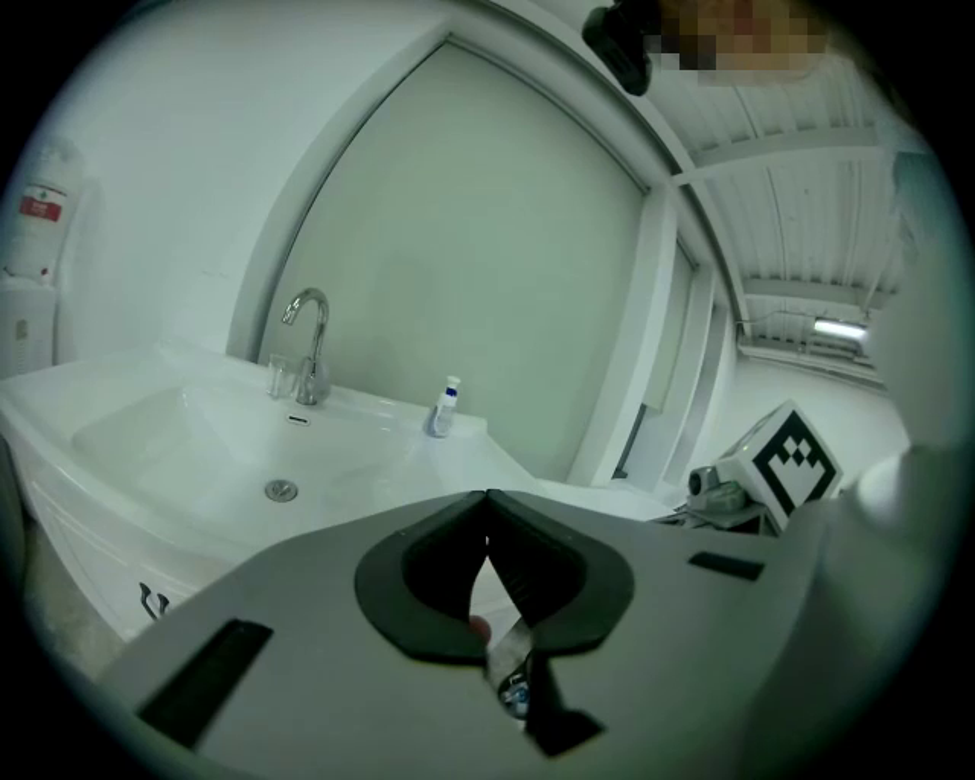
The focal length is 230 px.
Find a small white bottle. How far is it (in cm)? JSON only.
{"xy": [442, 415], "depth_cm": 58.4}
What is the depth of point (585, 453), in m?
1.230
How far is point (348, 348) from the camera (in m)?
0.654
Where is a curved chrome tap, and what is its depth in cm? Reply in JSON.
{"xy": [310, 390], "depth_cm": 45.3}
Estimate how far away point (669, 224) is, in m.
1.062
